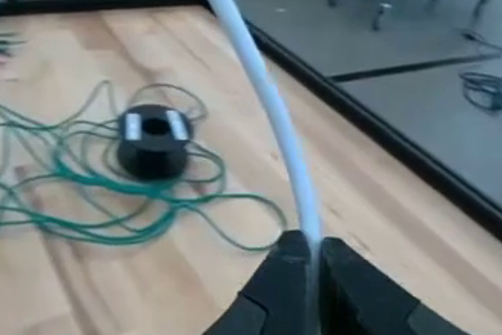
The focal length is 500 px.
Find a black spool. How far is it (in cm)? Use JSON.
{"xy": [154, 126], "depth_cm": 45.3}
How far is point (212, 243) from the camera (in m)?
0.40
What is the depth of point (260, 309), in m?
0.07
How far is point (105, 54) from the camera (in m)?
0.62
